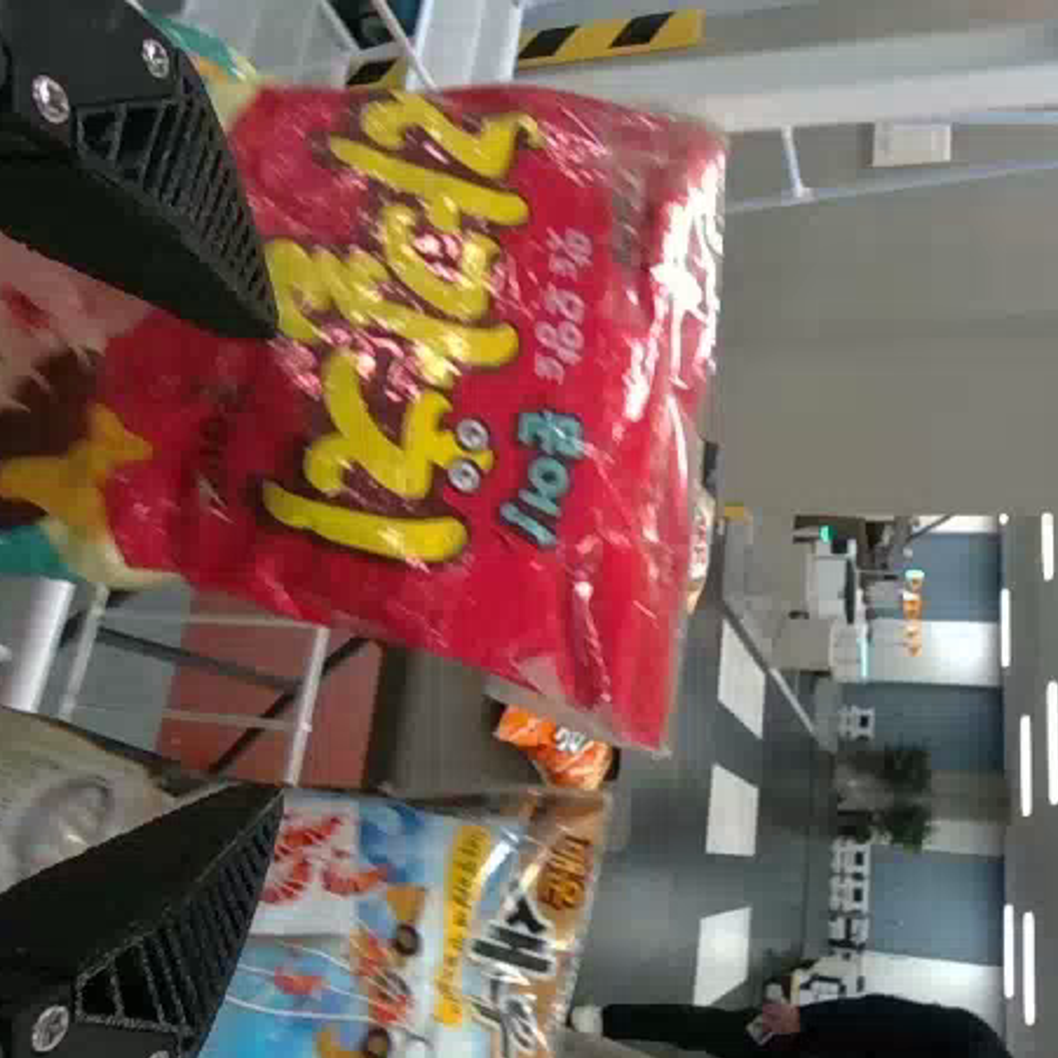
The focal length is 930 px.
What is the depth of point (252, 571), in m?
0.192
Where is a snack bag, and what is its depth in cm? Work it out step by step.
Location: (446, 468)
Edge pixels: (258, 601), (327, 92)
Size in pixels = √((327 − 258)² + (601 − 92)²) = 514 px
Real size ≈ 11.4 cm
Depth = focal length × real size ÷ size in pixels = 930 × 11.4 ÷ 514 = 20.6 cm
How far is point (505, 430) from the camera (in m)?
0.203
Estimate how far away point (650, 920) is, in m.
4.405
